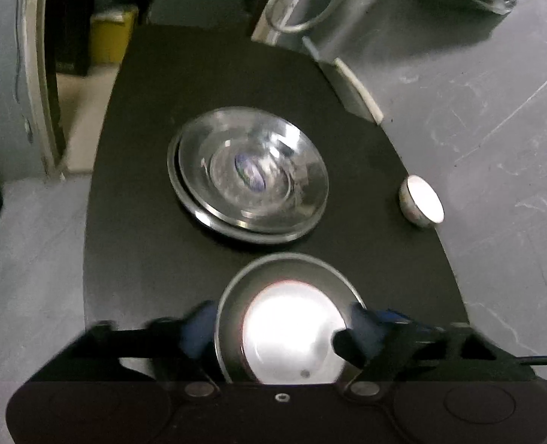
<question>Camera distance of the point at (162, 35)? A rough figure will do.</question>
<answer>~41 cm</answer>
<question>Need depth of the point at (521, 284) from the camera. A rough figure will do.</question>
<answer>~28 cm</answer>
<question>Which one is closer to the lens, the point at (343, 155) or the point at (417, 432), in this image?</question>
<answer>The point at (417, 432)</answer>
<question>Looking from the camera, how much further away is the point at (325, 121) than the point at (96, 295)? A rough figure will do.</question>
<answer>~26 cm</answer>
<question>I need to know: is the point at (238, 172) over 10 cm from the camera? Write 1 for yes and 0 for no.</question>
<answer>1</answer>
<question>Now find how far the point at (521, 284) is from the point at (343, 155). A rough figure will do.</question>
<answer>~34 cm</answer>
